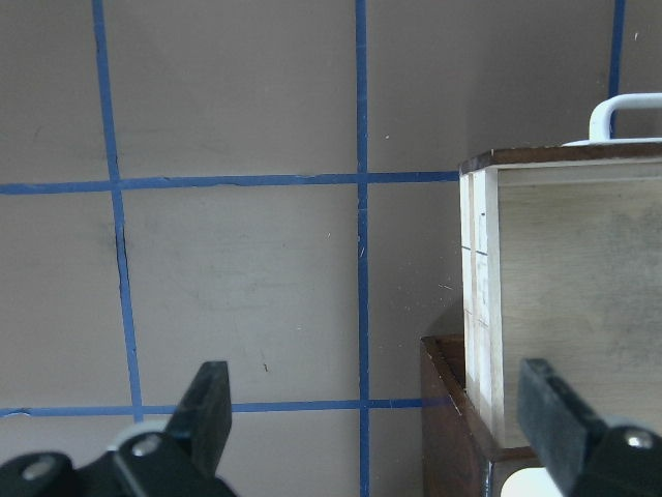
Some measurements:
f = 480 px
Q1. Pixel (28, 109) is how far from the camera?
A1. 45 centimetres

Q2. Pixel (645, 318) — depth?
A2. 37 centimetres

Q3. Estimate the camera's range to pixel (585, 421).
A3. 11 centimetres

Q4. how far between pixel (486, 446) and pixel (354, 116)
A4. 30 centimetres

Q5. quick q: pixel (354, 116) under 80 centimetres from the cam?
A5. yep

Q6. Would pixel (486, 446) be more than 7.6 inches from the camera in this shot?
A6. yep

